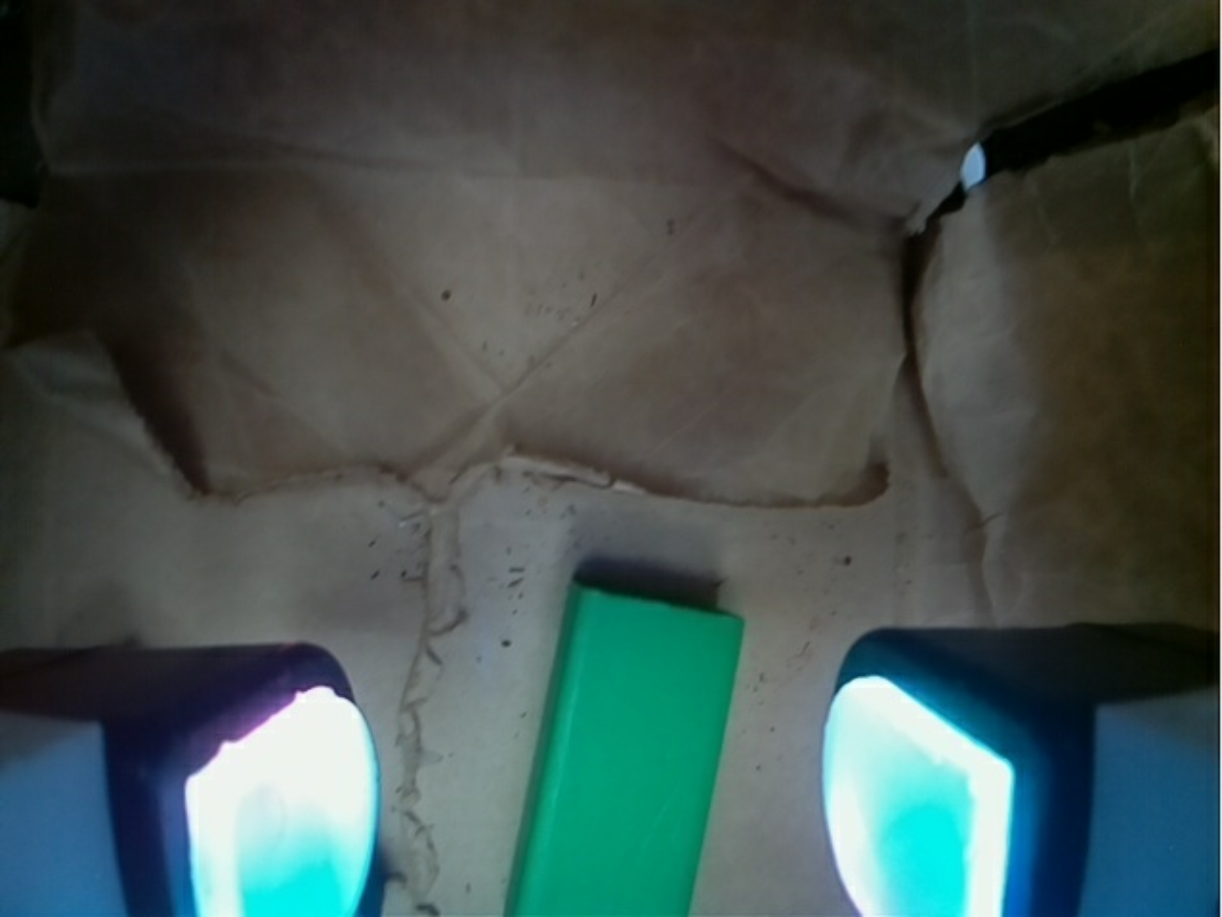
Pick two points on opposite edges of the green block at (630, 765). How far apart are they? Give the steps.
True size ≈ 2.9 cm
Endpoints: (540, 748), (712, 782)
Apparent size = √((712 - 540)² + (782 - 748)²) = 175 px
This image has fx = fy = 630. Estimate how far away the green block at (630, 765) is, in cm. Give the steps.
Depth = focal length × true size / apparent size = 630 × 2.9 / 175 = 10.4 cm
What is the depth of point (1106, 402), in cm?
9.3
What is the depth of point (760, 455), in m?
0.109
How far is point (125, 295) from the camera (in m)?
0.092
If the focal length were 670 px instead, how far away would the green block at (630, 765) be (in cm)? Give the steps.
Depth = focal length × true size / apparent size = 670 × 2.9 / 175 = 11.1 cm
